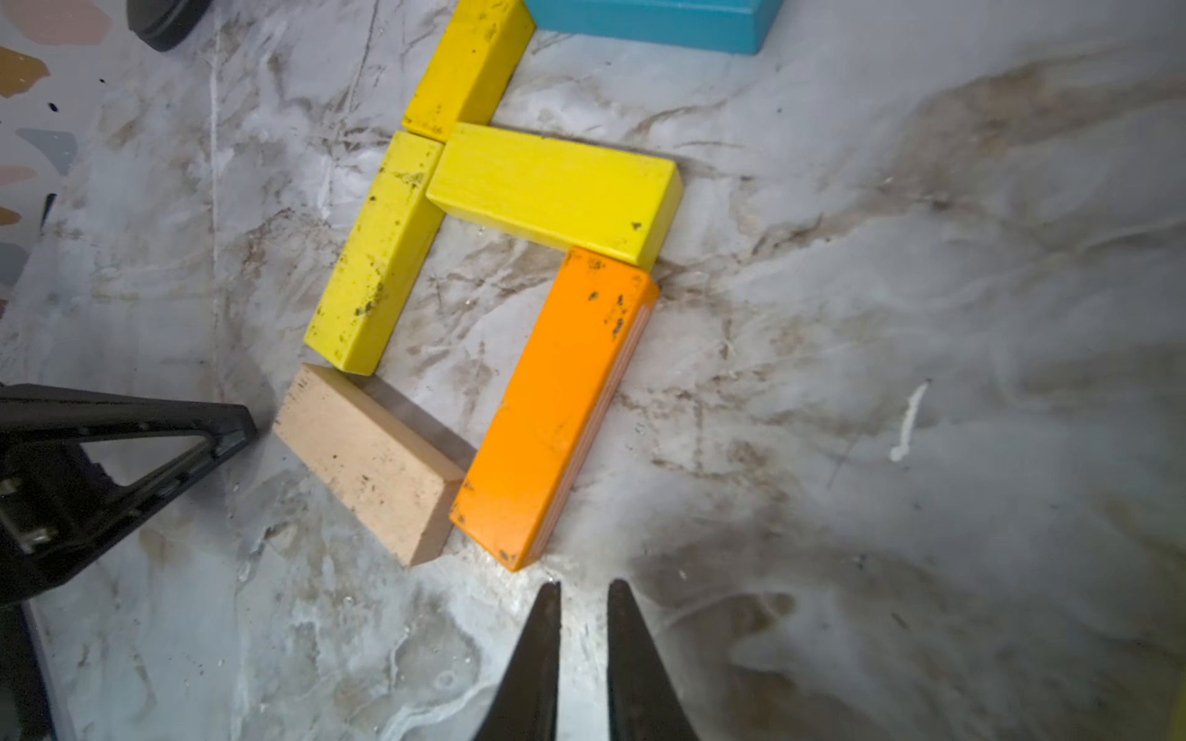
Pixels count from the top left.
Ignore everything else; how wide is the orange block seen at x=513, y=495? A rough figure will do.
1in

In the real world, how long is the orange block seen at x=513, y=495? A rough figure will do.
3in

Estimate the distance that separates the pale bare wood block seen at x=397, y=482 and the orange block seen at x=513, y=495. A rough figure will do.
2in

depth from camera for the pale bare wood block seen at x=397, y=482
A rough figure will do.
5in

